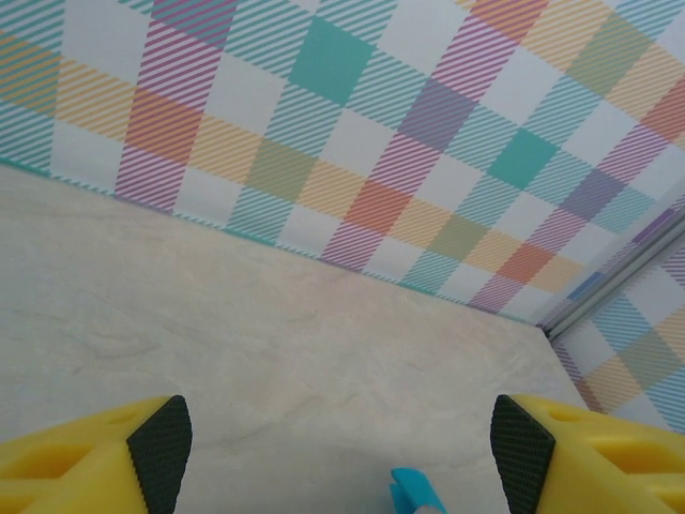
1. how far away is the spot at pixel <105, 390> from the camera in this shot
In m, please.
0.415m
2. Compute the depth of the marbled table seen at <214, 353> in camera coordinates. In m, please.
0.504m
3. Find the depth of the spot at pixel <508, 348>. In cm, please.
82.0cm
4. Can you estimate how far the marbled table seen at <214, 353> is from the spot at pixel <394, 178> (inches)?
15.0in
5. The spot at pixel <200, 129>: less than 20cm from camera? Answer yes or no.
no
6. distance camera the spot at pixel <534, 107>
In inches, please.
24.5in
